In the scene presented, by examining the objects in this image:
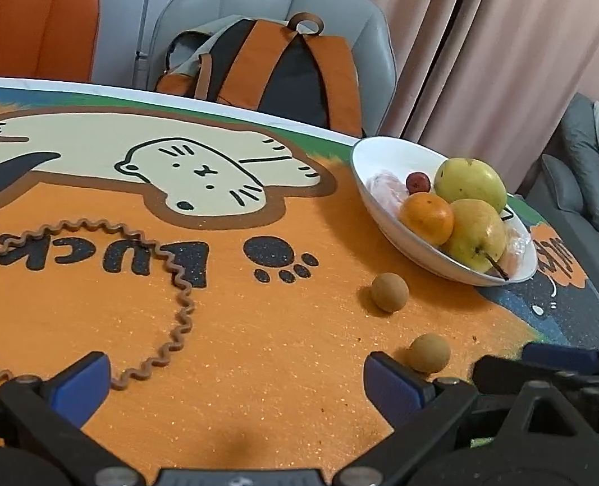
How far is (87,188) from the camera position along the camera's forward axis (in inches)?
10.75

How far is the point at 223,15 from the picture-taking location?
0.705 meters

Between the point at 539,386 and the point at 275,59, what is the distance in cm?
67.7

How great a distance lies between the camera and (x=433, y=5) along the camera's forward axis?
1307mm

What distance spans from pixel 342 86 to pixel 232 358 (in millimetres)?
590

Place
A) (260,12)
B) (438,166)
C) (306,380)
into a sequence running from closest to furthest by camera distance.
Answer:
(306,380) → (438,166) → (260,12)

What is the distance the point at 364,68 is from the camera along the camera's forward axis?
74.7 cm

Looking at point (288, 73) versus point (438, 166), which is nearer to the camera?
point (438, 166)

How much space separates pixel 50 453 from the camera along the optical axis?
2.26 inches

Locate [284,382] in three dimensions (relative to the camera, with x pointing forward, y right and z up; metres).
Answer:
(0.213, -0.007, -0.074)

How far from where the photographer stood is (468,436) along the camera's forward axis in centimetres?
8.9

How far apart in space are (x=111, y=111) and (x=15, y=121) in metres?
0.097

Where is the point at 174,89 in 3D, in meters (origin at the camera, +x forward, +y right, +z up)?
(0.632, -0.198, 0.255)

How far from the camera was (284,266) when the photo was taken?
0.923 feet

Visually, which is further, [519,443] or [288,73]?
[288,73]

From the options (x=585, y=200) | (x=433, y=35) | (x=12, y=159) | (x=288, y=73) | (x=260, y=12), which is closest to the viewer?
(x=12, y=159)

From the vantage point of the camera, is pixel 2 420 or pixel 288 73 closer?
pixel 2 420

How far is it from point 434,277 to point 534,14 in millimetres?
1645

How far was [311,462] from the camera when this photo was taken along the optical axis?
18.3cm

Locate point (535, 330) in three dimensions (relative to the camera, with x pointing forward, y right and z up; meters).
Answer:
(0.334, 0.219, -0.076)

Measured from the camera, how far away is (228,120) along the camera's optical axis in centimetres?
42.1

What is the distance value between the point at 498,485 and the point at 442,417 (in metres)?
0.027

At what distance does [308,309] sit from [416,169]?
9.53 inches
